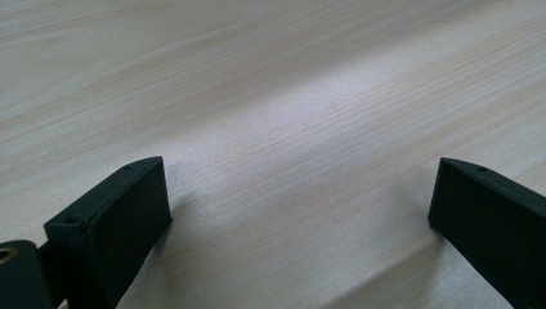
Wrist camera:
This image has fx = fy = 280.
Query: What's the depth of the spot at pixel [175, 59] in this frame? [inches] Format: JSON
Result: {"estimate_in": 5.2}
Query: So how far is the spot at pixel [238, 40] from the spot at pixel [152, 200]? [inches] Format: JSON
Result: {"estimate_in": 3.7}
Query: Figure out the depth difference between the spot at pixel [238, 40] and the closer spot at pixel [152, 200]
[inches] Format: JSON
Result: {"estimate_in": 2.5}
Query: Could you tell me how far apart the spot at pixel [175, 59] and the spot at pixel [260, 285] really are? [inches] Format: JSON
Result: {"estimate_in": 4.2}
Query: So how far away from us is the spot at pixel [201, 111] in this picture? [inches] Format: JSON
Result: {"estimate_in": 4.7}
